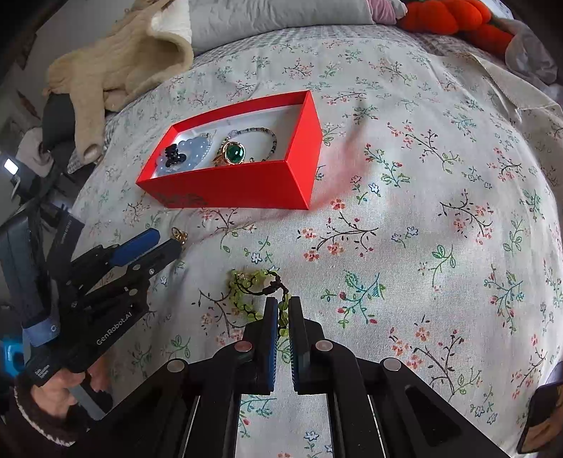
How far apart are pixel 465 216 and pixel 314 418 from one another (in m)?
0.188

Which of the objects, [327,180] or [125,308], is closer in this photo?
[125,308]

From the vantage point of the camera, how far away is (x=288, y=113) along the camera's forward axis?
0.589 ft

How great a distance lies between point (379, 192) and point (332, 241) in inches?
2.26

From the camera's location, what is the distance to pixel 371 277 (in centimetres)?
13.9

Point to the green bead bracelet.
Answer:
[247, 285]

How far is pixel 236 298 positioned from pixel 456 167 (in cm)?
23.3

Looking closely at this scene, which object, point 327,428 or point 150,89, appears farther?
point 150,89

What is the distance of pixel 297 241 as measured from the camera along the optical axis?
0.167 m

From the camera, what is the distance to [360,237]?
0.157m

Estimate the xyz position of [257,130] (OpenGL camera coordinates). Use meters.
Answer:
(-0.022, 0.092, -0.190)

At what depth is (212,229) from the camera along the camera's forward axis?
7.72 inches

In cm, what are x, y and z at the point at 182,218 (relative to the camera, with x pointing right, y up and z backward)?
(-10.7, 1.2, -21.9)

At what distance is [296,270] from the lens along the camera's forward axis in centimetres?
15.8

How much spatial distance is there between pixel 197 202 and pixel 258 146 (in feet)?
0.277

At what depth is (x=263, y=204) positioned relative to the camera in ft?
0.605

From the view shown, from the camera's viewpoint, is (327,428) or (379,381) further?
(327,428)

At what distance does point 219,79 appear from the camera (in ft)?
1.196
